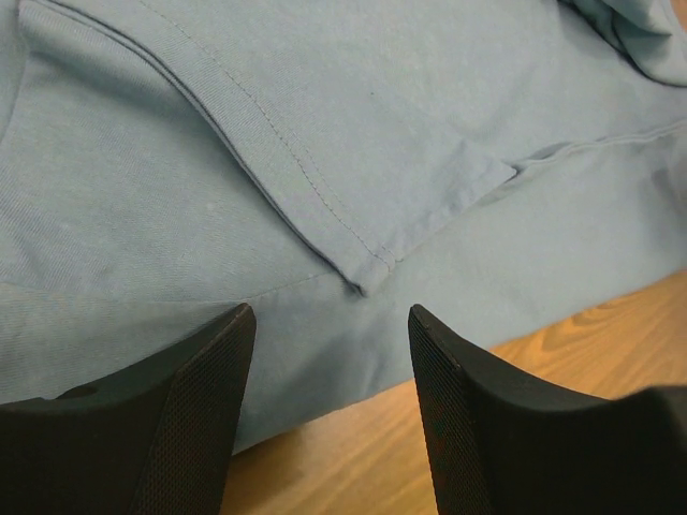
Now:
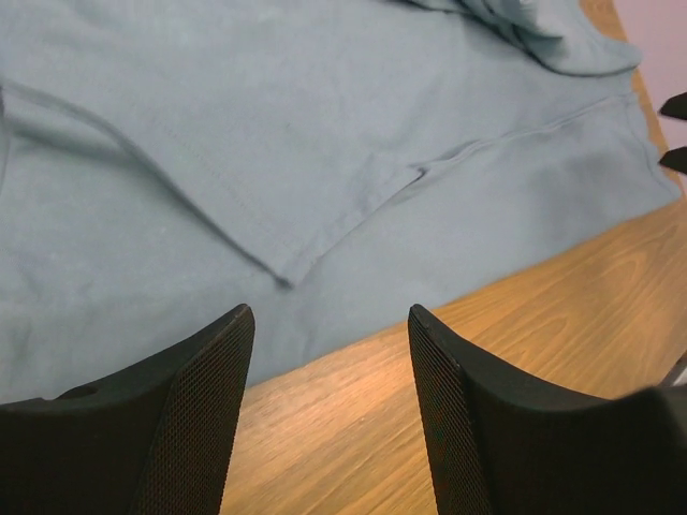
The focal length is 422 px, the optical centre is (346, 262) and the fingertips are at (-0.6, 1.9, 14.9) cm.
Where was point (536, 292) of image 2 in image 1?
[644, 332]
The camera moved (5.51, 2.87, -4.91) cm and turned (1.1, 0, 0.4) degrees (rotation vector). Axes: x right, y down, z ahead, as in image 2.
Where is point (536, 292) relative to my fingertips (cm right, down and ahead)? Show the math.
Same point in image 1: (644, 332)
Lens distortion: small
Without the rotation = (644, 332) rotated by (-1.1, 0, -0.4) degrees = (646, 338)
Shift in x = 646 - 536 = 110 px
Pixels from centre = 646 - 346 = 300 px
Depth = (focal length × move right - pixels from centre × move ahead) / shift = (422 × 5.51 - 300 × (-4.91)) / 110 = (2325.22 - (-1473)) / 110 = 3798.22 / 110 = 34.5 cm
Right of the camera ≈ 15.7 cm
Down from the camera ≈ 2.4 cm
From the fingertips = (right, down, depth) - fingertips = (15.7, 2.4, 34.5) - (-0.6, 1.9, 14.9) = (16.3, 0.5, 19.6) cm
Would the fingertips close on that exact spot? no
